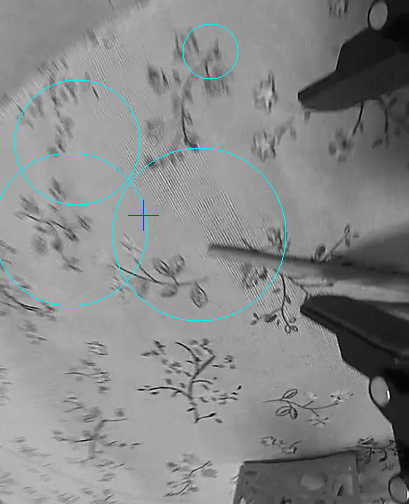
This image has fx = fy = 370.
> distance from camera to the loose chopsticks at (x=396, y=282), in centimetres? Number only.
13.7
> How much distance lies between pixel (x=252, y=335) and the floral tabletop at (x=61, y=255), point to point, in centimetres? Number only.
9.6
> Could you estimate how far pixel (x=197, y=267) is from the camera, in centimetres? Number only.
15.5
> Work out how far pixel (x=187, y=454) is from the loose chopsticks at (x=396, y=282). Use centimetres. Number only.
15.5
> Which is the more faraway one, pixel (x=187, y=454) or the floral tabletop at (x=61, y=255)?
pixel (x=187, y=454)
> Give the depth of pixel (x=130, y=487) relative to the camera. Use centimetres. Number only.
21.9
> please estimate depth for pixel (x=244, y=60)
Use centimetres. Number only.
12.0
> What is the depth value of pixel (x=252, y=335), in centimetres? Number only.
16.1
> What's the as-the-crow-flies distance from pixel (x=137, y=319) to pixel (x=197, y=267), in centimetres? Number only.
4.2
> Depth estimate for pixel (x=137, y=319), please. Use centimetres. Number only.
17.1
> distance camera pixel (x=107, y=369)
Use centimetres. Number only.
18.4
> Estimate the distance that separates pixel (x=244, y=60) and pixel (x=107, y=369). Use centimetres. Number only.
16.2
